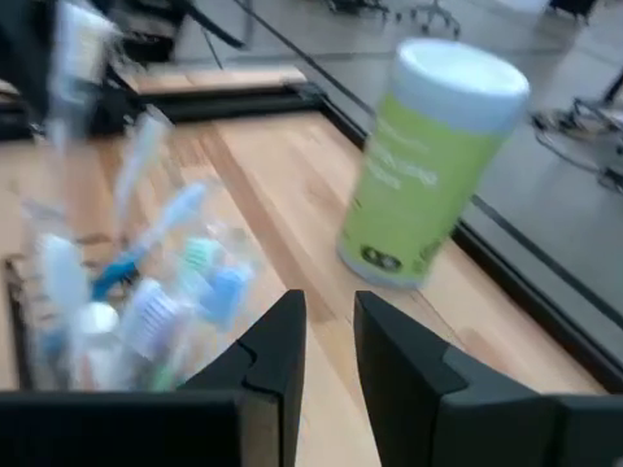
Measured in 3D, the distance from the point at (43,196) to the point at (466,222) is 19 inches.
The distance from the point at (436,125) to the point at (505,315) is 9 inches.
The point at (240,354) is at a depth of 3 inches.
The range offset of the point at (505,315) beyond the point at (436,125) is 5 inches.
In this image, the depth of the point at (500,258) is roughly 19 inches.
The distance between the camera and the point at (588,226) comes out to 92 inches.
The real-world distance between the point at (588,226) and the point at (240,354) is approximately 108 inches.
The scene depth at the point at (43,196) is 17 inches.
